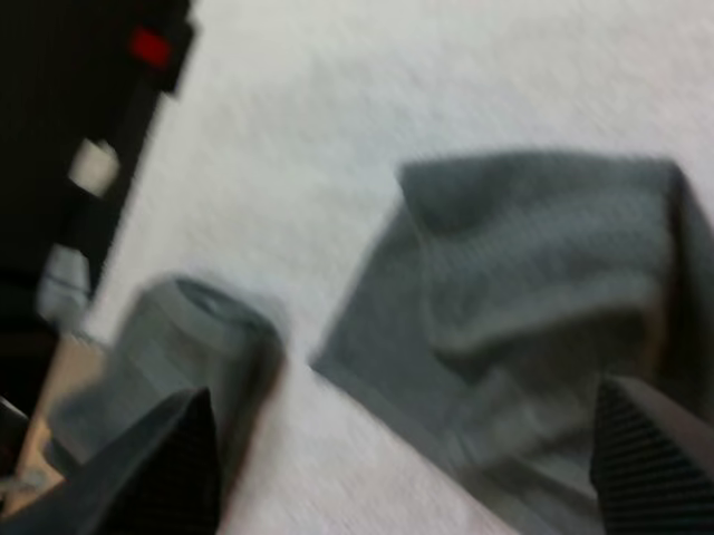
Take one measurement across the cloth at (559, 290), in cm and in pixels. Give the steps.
Physical span ≈ 18.7 cm
Endpoints: (426, 456), (663, 161)
Span in the image = sqrt((663 - 426)^2 + (456 - 161)^2) = 378 px
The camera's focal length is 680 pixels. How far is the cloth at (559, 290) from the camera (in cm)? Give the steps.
Depth = focal length * physical span / span in the image = 680 * 18.7 / 378 = 33.6 cm
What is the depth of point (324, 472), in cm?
39.6
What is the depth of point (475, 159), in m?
0.370
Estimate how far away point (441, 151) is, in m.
0.403
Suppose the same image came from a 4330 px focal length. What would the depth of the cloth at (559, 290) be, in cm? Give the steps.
Depth = focal length * physical span / span in the image = 4330 * 18.7 / 378 = 214.2 cm
